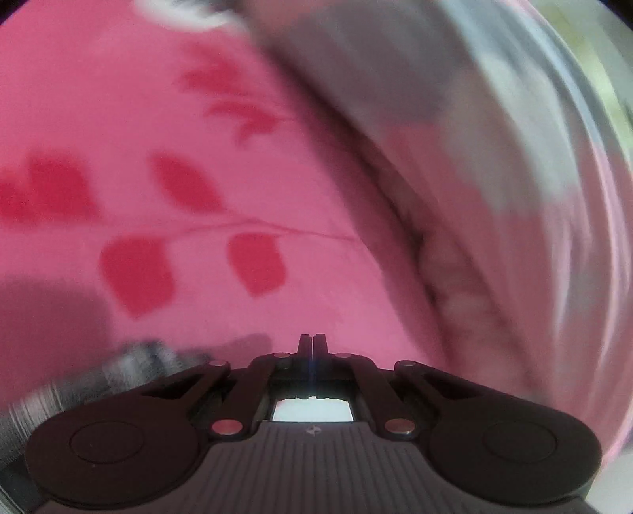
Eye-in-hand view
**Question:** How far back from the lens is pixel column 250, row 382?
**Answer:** 7.7 cm

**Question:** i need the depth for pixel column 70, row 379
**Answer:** 7.8 cm

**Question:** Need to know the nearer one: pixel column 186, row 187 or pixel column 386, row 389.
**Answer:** pixel column 386, row 389

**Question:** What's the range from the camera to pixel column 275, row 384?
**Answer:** 8.6 cm

